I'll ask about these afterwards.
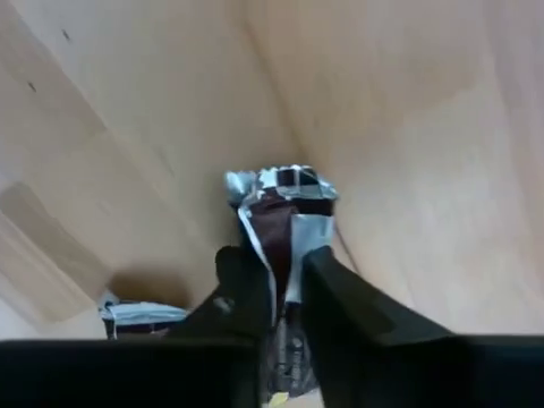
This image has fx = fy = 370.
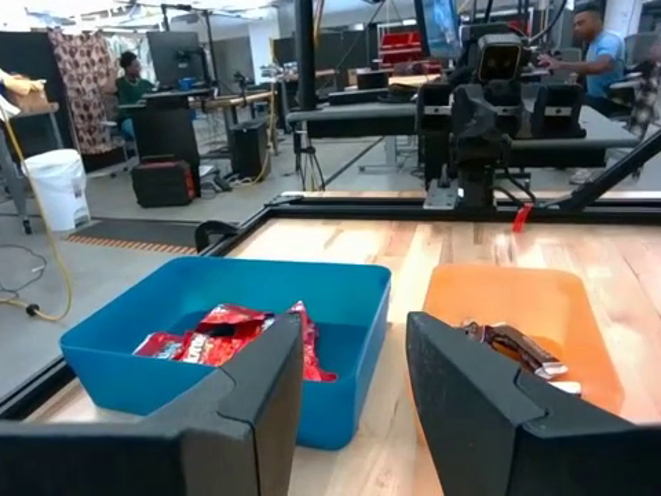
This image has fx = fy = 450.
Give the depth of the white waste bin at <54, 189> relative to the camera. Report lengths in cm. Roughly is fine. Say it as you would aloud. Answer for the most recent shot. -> Three hundred seventy-five centimetres
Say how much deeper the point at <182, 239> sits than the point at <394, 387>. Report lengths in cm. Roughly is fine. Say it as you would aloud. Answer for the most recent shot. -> Three hundred seven centimetres
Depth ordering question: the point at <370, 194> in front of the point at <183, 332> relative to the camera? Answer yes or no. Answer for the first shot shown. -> No
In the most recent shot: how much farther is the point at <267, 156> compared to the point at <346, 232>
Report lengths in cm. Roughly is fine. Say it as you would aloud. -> Four hundred twenty-seven centimetres
